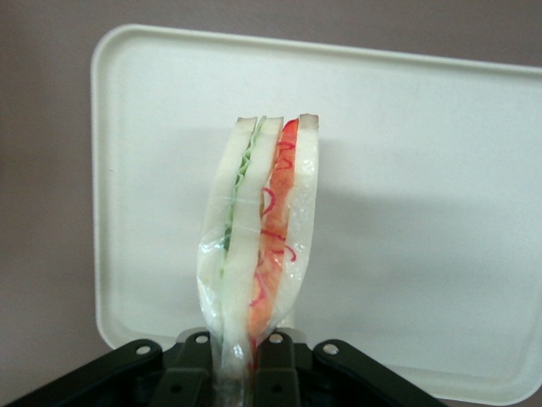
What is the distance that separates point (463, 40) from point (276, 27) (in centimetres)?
12.8

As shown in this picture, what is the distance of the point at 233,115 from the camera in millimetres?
243

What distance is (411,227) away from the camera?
0.26 meters

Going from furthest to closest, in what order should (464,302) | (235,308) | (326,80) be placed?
(464,302)
(326,80)
(235,308)

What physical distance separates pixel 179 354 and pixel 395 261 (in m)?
0.20

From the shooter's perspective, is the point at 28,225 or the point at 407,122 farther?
the point at 28,225

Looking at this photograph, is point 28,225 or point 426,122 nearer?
point 426,122

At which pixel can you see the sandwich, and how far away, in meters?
(263, 246), 0.122 meters

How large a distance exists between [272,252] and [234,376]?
4.4 cm

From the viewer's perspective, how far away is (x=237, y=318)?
0.375 feet

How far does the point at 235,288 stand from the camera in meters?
0.12

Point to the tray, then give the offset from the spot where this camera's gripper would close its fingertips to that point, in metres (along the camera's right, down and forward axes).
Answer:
(423,213), offset (0.127, -0.048, 0.088)

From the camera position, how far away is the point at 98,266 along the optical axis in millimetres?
276

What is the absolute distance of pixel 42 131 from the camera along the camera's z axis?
25.6cm

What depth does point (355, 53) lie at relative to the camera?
22.7 cm

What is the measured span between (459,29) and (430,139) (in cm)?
7.4

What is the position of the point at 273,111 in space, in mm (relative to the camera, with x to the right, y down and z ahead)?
(0, -71, 241)

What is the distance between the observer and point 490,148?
0.24 metres

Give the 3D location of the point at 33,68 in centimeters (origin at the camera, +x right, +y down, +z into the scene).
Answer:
(-18.0, -10.4, 24.5)
